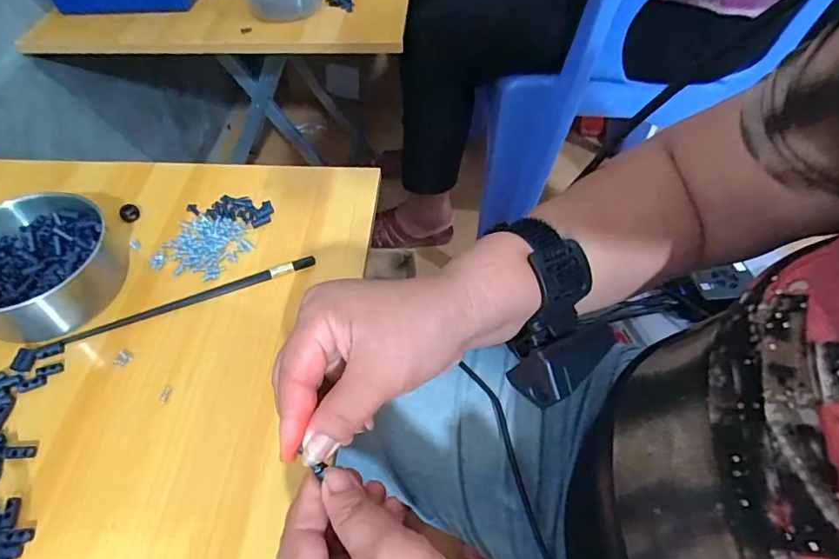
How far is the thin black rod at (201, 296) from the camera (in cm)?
40.8
